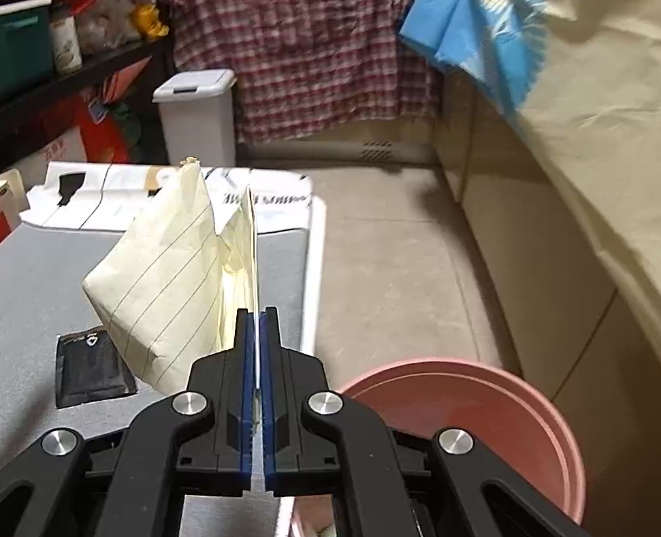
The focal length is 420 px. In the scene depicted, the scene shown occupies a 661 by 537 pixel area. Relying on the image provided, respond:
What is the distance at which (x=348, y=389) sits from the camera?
1.162 feet

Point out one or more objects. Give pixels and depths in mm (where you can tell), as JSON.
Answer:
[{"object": "pink bucket", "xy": [479, 428]}, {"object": "flat black packet", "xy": [92, 369], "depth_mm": 302}]

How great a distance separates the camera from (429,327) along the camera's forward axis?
0.802 meters

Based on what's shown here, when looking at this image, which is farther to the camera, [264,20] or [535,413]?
[264,20]

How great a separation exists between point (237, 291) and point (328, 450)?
0.256 ft

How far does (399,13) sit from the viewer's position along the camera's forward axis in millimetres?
972

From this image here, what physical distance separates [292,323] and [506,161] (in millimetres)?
526

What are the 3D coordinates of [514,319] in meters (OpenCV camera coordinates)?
(0.307, 0.089, 0.645)

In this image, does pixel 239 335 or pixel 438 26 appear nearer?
pixel 239 335

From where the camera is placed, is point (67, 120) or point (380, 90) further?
point (380, 90)

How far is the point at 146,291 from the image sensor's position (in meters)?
0.118

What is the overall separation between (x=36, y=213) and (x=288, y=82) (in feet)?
2.801

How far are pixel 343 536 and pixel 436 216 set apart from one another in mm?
1114

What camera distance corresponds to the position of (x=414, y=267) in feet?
3.108

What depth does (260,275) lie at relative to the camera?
0.406m

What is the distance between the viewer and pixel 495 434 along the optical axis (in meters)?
0.383

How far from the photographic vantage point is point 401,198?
119.2 centimetres

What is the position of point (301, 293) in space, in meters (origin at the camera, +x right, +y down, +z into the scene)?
(-0.027, 0.023, 0.387)
